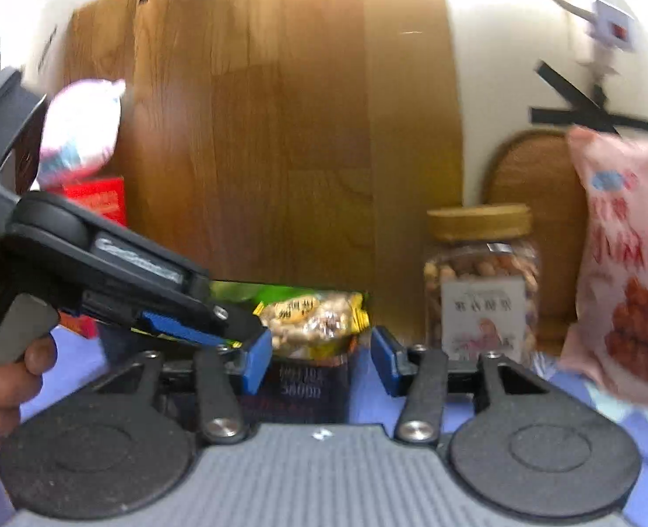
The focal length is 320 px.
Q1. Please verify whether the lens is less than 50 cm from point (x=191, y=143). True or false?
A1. true

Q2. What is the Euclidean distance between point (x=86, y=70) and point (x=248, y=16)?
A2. 343 mm

